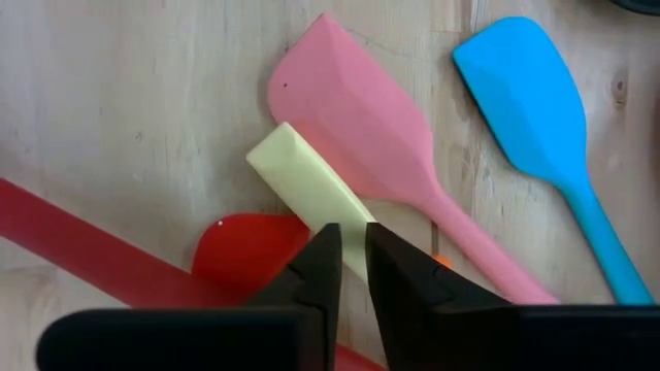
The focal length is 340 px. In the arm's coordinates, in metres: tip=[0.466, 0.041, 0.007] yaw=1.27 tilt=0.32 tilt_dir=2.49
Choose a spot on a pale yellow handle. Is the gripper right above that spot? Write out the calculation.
Pale yellow handle: pixel (308, 176)
Going straight down, the gripper lands at: (352, 232)
Offset right in the image ≈ -0.017 m
Offset up in the image ≈ 0.021 m
Image right, in the arm's axes = (cos(yaw), sin(yaw)) = (cos(1.27), sin(1.27)) = (0.296, 0.955)
Image up, in the arm's axes = (-sin(yaw), cos(yaw)) = (-0.955, 0.296)
Move = offset right * image right + offset up * image up = -0.017 * (0.296, 0.955) + 0.021 * (-0.955, 0.296) = (-0.025, -0.010) m
Target = tip + move = (0.466, 0.041) + (-0.025, -0.010) = (0.441, 0.031) m
Length of the move = sqrt((-0.025)^2 + (-0.010)^2) = 0.027 m
Lined up (within 0.02 m)? 0.027 >= 0.02, so no
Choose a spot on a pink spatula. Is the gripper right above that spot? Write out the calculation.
Pink spatula: pixel (360, 134)
Going straight down, the gripper lands at: (352, 232)
Offset right in the image ≈ 0.000 m
Offset up in the image ≈ 0.034 m
Image right, in the arm's axes = (cos(yaw), sin(yaw)) = (cos(1.27), sin(1.27)) = (0.296, 0.955)
Image up, in the arm's axes = (-sin(yaw), cos(yaw)) = (-0.955, 0.296)
Move = offset right * image right + offset up * image up = 0.000 * (0.296, 0.955) + 0.034 * (-0.955, 0.296) = (-0.032, 0.010) m
Target = tip + move = (0.466, 0.041) + (-0.032, 0.010) = (0.434, 0.051) m
Length of the move = sqrt((-0.032)^2 + 0.010^2) = 0.034 m
Lined up (within 0.02 m)? 0.034 >= 0.02, so no
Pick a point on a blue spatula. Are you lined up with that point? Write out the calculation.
Blue spatula: pixel (531, 113)
Going straight down, the gripper lands at: (352, 232)
Offset right in the image ≈ 0.065 m
Offset up in the image ≈ 0.043 m
Image right, in the arm's axes = (cos(yaw), sin(yaw)) = (cos(1.27), sin(1.27)) = (0.296, 0.955)
Image up, in the arm's axes = (-sin(yaw), cos(yaw)) = (-0.955, 0.296)
Move = offset right * image right + offset up * image up = 0.065 * (0.296, 0.955) + 0.043 * (-0.955, 0.296) = (-0.022, 0.075) m
Target = tip + move = (0.466, 0.041) + (-0.022, 0.075) = (0.444, 0.116) m
Length of the move = sqrt((-0.022)^2 + 0.075^2) = 0.078 m
Lined up (within 0.02 m)? 0.078 >= 0.02, so no
